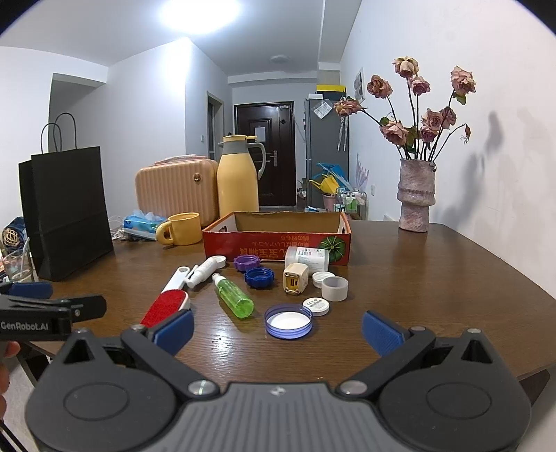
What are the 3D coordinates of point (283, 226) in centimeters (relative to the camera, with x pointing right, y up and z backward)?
(1.3, 7.5, -77.1)

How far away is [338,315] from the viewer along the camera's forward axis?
37.7 centimetres

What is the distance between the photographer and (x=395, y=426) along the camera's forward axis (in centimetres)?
4.0

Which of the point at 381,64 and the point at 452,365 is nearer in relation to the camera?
the point at 452,365

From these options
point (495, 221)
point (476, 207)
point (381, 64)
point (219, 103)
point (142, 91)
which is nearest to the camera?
point (495, 221)

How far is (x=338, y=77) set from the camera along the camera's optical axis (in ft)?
10.73

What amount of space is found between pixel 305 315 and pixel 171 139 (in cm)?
312.6

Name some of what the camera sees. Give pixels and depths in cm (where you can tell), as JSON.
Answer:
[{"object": "yellow charger cube", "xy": [294, 280], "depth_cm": 43.5}, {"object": "clear blue lid", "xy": [288, 322]}, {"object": "red-and-white lint brush", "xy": [167, 303], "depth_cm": 36.3}, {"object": "white nasal spray", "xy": [205, 271], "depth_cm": 48.8}, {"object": "green spray bottle", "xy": [233, 296], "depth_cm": 38.4}, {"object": "red cardboard box", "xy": [275, 243], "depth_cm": 55.1}]

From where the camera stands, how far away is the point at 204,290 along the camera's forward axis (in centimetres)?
46.2

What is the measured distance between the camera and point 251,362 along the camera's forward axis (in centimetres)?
28.9

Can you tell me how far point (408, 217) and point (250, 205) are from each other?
53.6cm

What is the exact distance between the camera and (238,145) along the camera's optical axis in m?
0.80

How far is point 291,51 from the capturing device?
3.12 meters

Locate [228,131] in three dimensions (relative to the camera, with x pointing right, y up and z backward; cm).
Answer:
(-95.2, 226.4, -447.5)

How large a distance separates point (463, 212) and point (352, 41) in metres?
2.62

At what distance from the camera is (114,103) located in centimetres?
262.3

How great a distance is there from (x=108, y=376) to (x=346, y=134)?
11.471ft

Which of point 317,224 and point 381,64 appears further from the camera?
point 381,64
